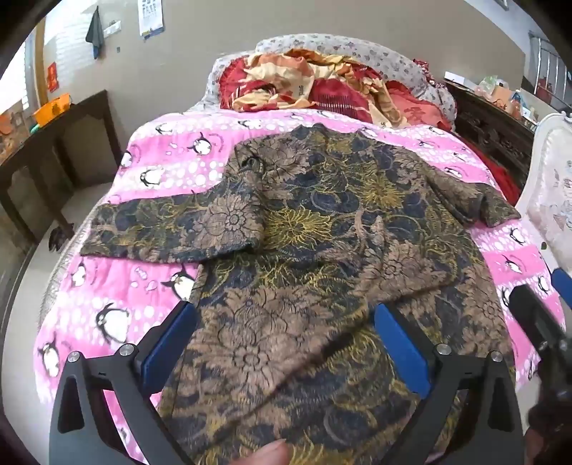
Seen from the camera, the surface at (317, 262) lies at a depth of 25.1cm.
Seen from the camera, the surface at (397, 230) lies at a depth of 29.9cm.
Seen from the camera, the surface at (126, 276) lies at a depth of 23.0cm.
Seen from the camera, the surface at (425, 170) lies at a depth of 36.0cm.
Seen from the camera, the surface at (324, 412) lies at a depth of 14.7cm.
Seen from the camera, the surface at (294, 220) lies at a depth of 30.5cm.
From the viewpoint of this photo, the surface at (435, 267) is 26.2cm away.
